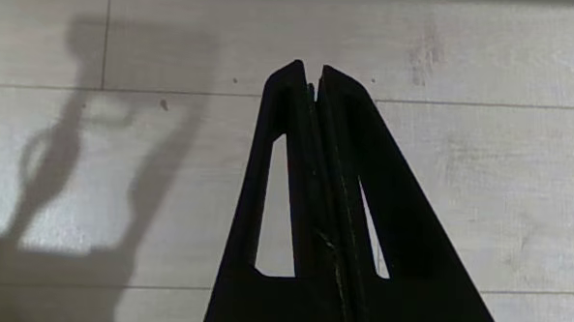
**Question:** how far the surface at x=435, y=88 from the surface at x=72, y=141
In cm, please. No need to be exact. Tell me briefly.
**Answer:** It's about 39 cm.

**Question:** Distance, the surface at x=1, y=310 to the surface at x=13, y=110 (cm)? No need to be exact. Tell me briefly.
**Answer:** 20 cm or so.

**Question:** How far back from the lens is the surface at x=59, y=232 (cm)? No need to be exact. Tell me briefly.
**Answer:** Looks like 62 cm.

